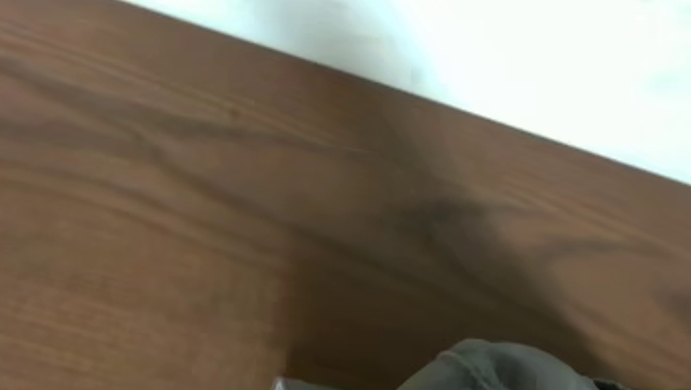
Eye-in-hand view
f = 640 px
If you measured straight from the spot at (341, 243) to the spot at (619, 48) with a ruler, what would you get? A rough figure will do. Answer in a sentence. The 3D distance between the spot at (341, 243) and the spot at (619, 48) comes to 212mm.
Report the depth value at the spot at (4, 340). A rough figure will do. Answer in a sentence. The spot at (4, 340) has a depth from the camera of 359mm.
distance camera the spot at (341, 243)
A rough figure will do. Answer in a sentence. Seen from the camera, the spot at (341, 243) lies at a depth of 414mm.
Check which of the spot at (171, 42) and the spot at (619, 48) is farther from the camera. Answer in a sentence. Between the spot at (619, 48) and the spot at (171, 42), the one that lies farther from the camera is the spot at (171, 42).
Taking the spot at (615, 59) as the reference, how far behind it is the spot at (414, 87) in depth? A rough figure will do. Answer in a sentence. The camera's distance to the spot at (414, 87) is greater than its distance to the spot at (615, 59) by 76mm.
